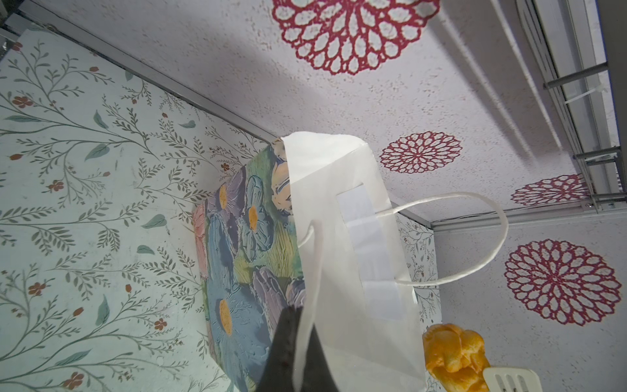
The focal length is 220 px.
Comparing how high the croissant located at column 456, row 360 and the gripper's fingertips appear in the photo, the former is lower.
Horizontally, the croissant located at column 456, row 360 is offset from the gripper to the right.
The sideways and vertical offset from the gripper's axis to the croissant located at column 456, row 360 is 9.2 in right and 10.3 in down.
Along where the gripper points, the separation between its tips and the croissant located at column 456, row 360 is 4.8 in.
